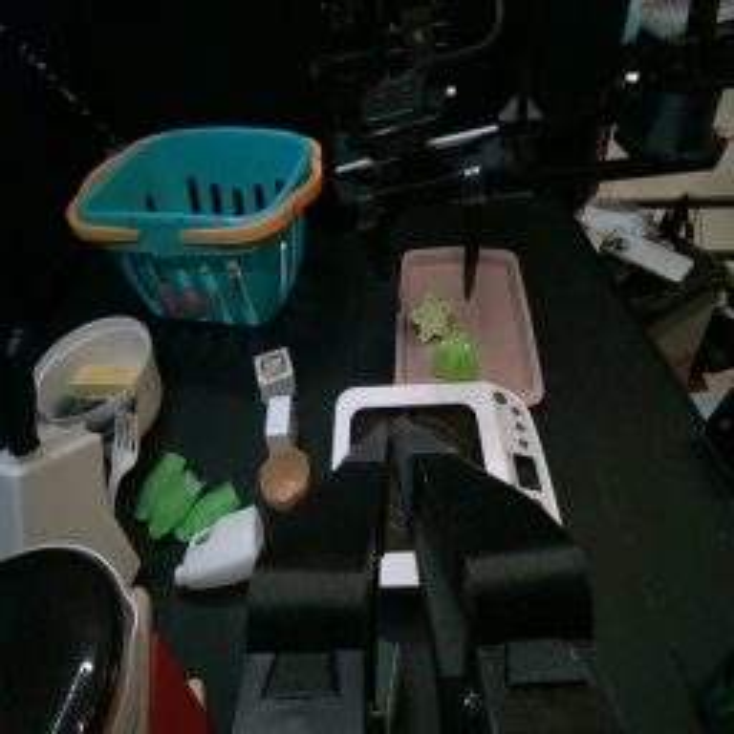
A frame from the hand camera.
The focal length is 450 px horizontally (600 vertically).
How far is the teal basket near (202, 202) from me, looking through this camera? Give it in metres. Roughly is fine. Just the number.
0.57

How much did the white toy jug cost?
I can't tell the price of the white jug from a photo.

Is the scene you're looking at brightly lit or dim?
The scene is dim, with a dark table and dark surroundings.

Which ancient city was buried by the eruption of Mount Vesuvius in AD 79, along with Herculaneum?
Pompeii was buried by the eruption of Mount Vesuvius in AD 79.

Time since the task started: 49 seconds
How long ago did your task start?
49 seconds ago

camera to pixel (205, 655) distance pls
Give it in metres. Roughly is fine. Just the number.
0.31

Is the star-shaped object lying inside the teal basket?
No, the star-shaped object is on the pink tray.

